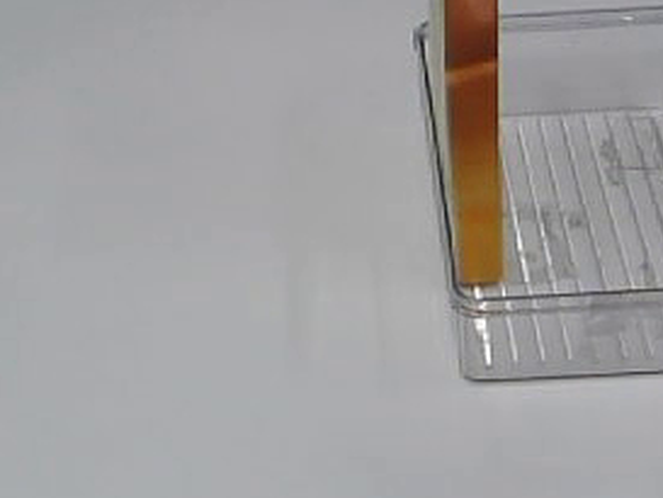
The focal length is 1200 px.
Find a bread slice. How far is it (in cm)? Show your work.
Location: (460, 57)
Edge pixels: (434, 90), (497, 89)
Size in the image = √((497 - 434)² + (90 - 89)²) = 63 px
Real size ≈ 2.5 cm
Depth = focal length × real size / size in the image = 1200 × 2.5 / 63 = 47.6 cm
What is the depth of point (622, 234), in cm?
53.5
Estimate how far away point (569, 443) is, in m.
0.458
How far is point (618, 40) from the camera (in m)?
0.567
